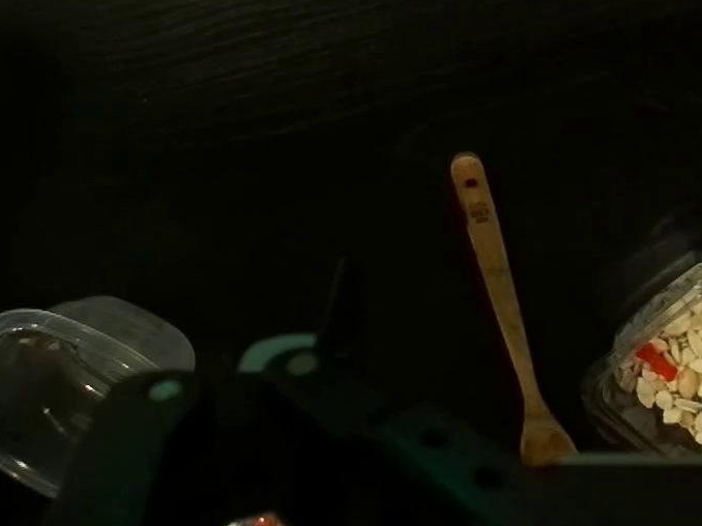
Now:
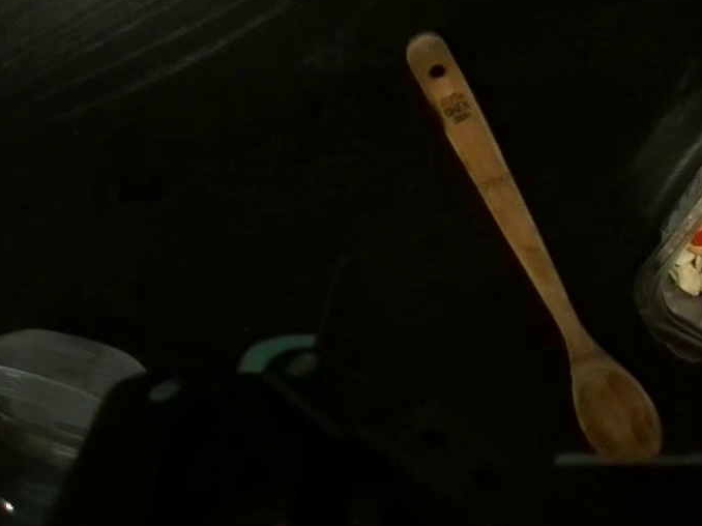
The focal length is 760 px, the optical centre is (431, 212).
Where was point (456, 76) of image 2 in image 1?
[484, 189]
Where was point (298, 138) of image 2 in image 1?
[354, 204]
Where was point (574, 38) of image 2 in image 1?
[579, 182]
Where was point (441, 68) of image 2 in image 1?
[474, 182]
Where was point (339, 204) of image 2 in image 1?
[373, 259]
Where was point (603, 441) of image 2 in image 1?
hidden
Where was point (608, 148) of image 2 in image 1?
[588, 266]
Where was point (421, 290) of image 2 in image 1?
[422, 336]
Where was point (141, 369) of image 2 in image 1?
[189, 346]
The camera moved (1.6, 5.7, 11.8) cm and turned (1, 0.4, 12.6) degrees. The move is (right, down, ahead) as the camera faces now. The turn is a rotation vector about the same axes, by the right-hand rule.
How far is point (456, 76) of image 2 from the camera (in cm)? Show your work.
In image 1: (484, 189)
Lens distortion: small
Without the rotation = (484, 189) rotated by (-1, -0.4, -12.6) degrees = (474, 192)
Shift in y = 192 − 76 = 116 px
Pixels from centre = 192 − 212 = -20 px
Depth = (focal length × move down − pixels from centre × move ahead) / shift = (760 × 5.7 − (-20) × 11.8) / 116 = (4332 − (-236)) / 116 = 4568 / 116 = 39.4 cm
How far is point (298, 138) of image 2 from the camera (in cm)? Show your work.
In image 1: (354, 204)
Lens distortion: small
Without the rotation = (354, 204) rotated by (-1, -0.4, -12.6) degrees = (350, 235)
Shift in y = 235 − 138 = 97 px
Pixels from centre = 235 − 212 = 23 px
Depth = (focal length × move down − pixels from centre × move ahead) / shift = (760 × 5.7 − 23 × 11.8) / 97 = (4332 − 271.4) / 97 = 4060.6 / 97 = 41.9 cm
